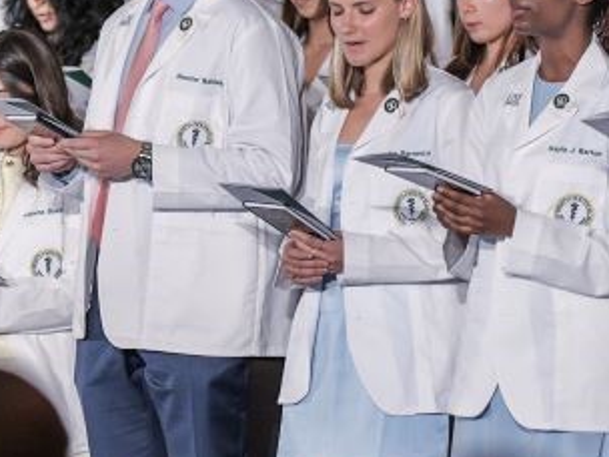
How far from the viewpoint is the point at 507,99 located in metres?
10.9

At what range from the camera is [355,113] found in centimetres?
1136

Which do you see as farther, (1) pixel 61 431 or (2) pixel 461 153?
(2) pixel 461 153

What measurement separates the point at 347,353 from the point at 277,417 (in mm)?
2166

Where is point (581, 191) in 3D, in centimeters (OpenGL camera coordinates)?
(56, 8, -1051)

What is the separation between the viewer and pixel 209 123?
11301 millimetres

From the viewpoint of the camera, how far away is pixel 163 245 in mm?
11132

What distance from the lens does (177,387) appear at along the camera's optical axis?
11.2 metres

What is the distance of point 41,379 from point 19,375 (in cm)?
701

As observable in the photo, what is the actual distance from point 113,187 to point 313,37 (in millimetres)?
2174

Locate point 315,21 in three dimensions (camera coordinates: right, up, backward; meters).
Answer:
(0.03, 0.53, -13.37)

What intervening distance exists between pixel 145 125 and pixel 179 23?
0.24 meters

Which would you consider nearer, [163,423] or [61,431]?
[61,431]

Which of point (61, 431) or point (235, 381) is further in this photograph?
point (235, 381)

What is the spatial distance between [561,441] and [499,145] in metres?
0.73

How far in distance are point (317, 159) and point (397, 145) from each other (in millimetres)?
554

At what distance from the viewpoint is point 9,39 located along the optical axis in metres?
11.9

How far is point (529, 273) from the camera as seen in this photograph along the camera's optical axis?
10.3 metres

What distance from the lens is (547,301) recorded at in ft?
34.4

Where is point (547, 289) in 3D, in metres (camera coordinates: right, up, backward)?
(0.49, -0.12, -10.51)

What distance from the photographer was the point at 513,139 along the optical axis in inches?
424
